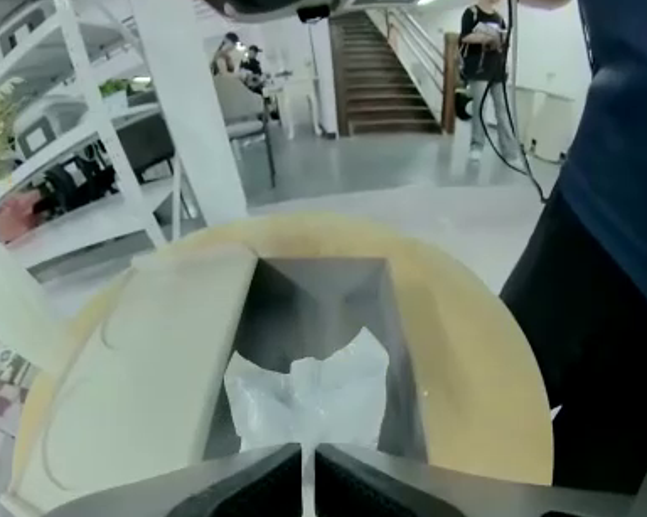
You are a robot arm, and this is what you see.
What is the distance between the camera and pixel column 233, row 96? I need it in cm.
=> Approx. 147.9 cm
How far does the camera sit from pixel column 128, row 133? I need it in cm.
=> Approx. 125.3 cm
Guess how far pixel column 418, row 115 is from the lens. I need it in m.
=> Approx. 3.085 m
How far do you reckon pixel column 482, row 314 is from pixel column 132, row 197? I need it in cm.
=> Approx. 116.9 cm
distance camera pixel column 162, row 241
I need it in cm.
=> Approx. 101.6 cm
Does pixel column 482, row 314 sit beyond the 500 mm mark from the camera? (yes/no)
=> No
